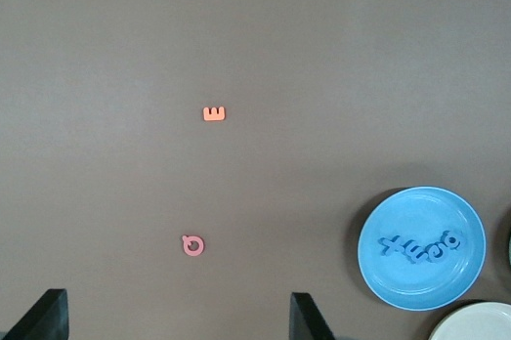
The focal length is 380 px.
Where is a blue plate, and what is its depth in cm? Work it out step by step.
Position in the image: (422, 243)
Opposite edges: (359, 248), (485, 248)
Span in the image = 485 - 359 = 126 px
Actual span: about 19.4 cm
Distance from the camera = focal length * actual span / span in the image = 380 * 19.4 / 126 = 58.5 cm
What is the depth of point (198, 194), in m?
0.606
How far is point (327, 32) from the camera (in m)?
0.581
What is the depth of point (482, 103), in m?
0.588
